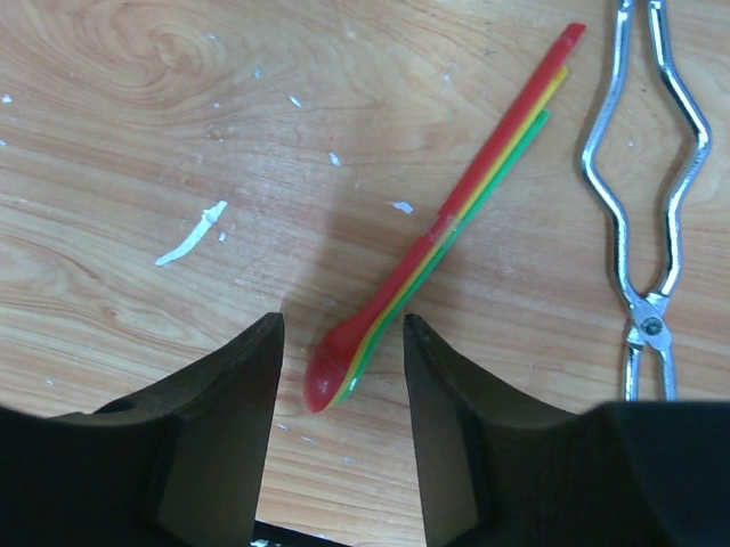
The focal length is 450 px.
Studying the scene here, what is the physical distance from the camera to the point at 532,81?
0.128 meters

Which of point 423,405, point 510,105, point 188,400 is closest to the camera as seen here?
point 188,400

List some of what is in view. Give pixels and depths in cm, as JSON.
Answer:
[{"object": "red-handled spatula", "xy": [453, 218], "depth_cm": 14.0}, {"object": "bench", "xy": [171, 137], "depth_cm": 14.2}]

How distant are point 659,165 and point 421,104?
0.242ft

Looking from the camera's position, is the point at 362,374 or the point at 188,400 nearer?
the point at 188,400

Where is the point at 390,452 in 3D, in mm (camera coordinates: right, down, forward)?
(11, 68, 165)

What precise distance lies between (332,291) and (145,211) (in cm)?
6.9

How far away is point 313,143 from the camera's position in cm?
13.8

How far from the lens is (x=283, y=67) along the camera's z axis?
0.134 metres

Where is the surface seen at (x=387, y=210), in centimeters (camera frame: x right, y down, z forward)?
(0.8, -1.9, 14.2)

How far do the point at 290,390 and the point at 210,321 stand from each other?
0.124 feet

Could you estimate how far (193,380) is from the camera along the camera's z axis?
91 millimetres

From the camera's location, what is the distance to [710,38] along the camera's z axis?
0.401 feet

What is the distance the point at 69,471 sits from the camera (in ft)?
0.151

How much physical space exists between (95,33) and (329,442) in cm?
15.8

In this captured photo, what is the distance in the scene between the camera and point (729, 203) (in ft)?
0.436

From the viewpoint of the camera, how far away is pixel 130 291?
0.157 meters
